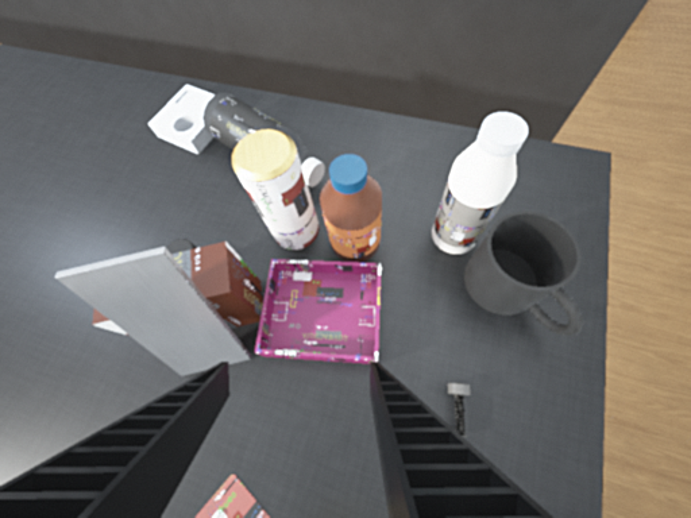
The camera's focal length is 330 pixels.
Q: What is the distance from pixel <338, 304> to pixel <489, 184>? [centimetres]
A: 18.2 centimetres
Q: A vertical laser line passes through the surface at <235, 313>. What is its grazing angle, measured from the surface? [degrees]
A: 0°
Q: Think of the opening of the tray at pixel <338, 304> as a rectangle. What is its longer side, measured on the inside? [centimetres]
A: 10.8 centimetres
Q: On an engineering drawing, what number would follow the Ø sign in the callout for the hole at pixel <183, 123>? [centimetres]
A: 3.0 centimetres
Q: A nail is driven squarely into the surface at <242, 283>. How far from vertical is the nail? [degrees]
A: 90°
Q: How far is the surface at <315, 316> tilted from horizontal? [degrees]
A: 0°
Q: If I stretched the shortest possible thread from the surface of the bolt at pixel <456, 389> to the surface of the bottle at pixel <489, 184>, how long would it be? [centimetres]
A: 13.5 centimetres
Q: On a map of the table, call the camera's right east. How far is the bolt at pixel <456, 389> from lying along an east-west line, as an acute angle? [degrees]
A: 85°
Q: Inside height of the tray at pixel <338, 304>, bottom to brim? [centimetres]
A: 2.5 centimetres
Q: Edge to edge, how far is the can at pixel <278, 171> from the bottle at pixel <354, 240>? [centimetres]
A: 1.5 centimetres
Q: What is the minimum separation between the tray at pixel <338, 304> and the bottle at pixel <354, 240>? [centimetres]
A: 1.1 centimetres
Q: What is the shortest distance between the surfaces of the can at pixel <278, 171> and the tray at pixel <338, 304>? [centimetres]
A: 2.3 centimetres
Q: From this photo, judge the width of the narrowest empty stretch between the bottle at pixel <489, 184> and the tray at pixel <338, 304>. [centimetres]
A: 7.1 centimetres
